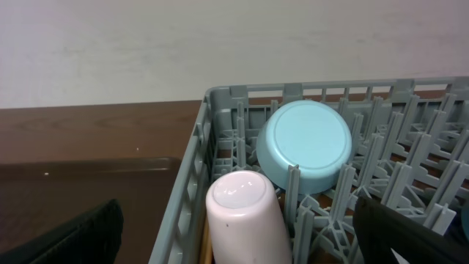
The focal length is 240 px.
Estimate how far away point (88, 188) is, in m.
0.351
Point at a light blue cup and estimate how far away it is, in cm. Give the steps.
Position in the image: (303, 138)
Edges: (281, 188), (324, 105)
Size in the image = sqrt((324 - 281)^2 + (188 - 105)^2) = 93 px
Real size: about 10.9 cm
Depth = focal length * real size / size in the image = 240 * 10.9 / 93 = 28.1 cm
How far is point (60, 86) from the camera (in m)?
0.615
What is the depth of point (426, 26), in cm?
51.3
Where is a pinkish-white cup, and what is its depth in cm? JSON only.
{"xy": [248, 231], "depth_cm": 17.1}
